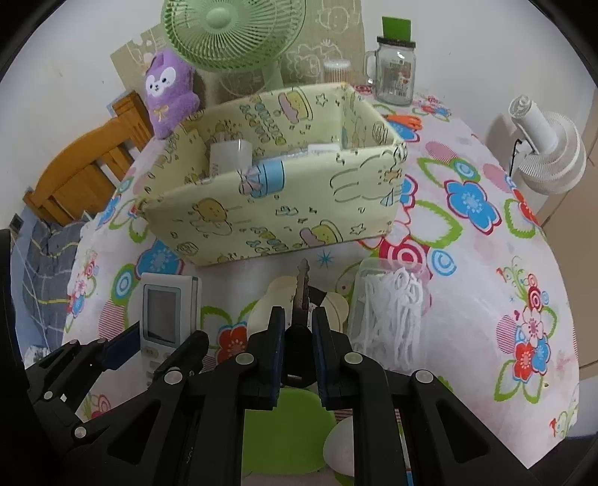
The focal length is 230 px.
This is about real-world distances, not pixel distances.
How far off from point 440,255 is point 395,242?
0.152ft

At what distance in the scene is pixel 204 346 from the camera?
0.431 ft

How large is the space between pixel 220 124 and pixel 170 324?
220 mm

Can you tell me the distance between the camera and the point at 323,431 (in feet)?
0.415

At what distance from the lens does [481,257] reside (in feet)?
0.577

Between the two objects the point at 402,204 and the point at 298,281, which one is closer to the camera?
the point at 298,281

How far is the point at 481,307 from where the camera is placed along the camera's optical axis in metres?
0.154

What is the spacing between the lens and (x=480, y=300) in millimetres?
157

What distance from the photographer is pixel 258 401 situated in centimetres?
6.1

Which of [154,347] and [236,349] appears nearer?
[154,347]

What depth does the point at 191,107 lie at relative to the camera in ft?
1.234

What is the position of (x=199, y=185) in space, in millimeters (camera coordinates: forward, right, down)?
(129, -61, -44)

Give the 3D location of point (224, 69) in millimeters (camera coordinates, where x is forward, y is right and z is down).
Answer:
(255, -113, -288)

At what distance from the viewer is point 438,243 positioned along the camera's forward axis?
19.2cm

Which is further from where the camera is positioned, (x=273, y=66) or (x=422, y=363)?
(x=273, y=66)

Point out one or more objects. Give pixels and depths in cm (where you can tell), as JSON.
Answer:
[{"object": "green lid", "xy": [397, 28]}, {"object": "white clip fan", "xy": [549, 149]}, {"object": "white translucent cup", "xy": [230, 155], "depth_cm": 22.5}, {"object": "green fan", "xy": [232, 33]}, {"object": "key", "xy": [302, 289], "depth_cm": 13.9}]

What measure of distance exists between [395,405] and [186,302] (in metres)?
0.126

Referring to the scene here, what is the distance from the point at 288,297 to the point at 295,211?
69 mm
